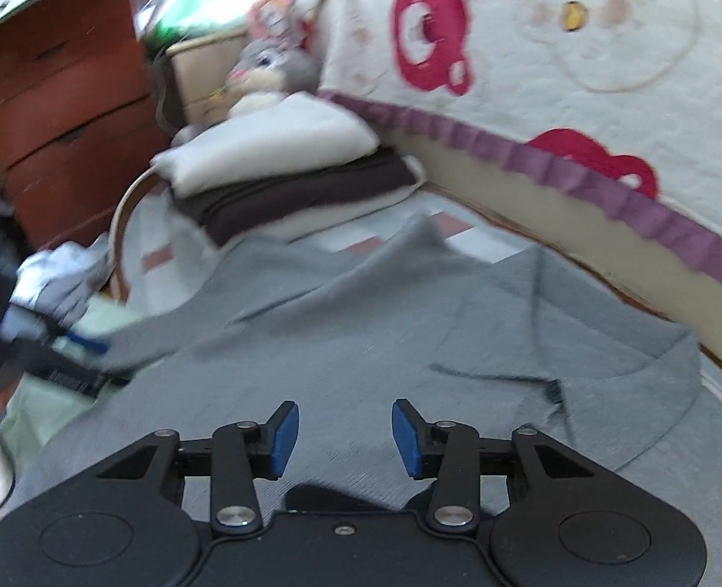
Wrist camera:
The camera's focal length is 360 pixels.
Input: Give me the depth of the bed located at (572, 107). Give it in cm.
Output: ~34.5 cm
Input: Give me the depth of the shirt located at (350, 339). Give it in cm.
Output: ~33.5 cm
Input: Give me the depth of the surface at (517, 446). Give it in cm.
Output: ~7.7 cm
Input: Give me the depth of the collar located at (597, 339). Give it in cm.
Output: ~31.7 cm
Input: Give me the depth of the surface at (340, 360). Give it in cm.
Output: ~31.7 cm
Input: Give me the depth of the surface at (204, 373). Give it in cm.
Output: ~30.2 cm
